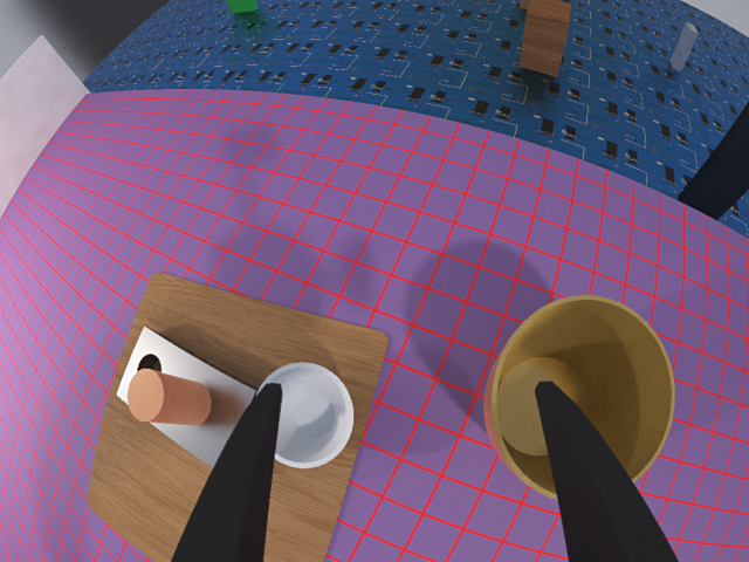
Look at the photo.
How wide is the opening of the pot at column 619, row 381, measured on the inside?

12.3 centimetres

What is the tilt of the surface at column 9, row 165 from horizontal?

90 deg

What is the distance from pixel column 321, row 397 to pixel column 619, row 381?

25.7 centimetres

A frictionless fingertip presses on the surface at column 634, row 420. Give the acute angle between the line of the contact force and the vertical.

84 deg

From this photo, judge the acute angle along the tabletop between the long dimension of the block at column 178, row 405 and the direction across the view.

22 deg

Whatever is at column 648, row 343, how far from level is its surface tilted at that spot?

89 deg

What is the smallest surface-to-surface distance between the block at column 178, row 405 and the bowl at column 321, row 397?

1.4 centimetres

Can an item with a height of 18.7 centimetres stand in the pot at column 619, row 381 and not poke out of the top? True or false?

false

